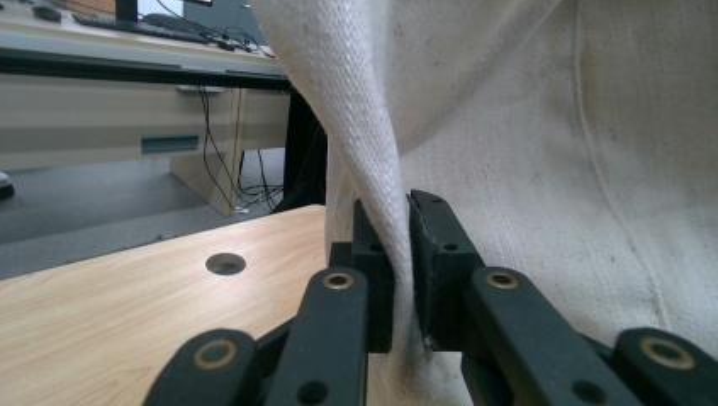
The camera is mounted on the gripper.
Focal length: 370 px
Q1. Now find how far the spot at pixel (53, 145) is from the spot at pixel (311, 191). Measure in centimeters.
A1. Roughly 86.9 centimeters.

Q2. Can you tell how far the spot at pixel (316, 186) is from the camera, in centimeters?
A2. I'd say 154.6 centimeters.

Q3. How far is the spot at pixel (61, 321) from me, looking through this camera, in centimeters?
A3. Roughly 34.7 centimeters from the viewpoint.

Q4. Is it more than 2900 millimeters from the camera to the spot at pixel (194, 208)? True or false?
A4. False

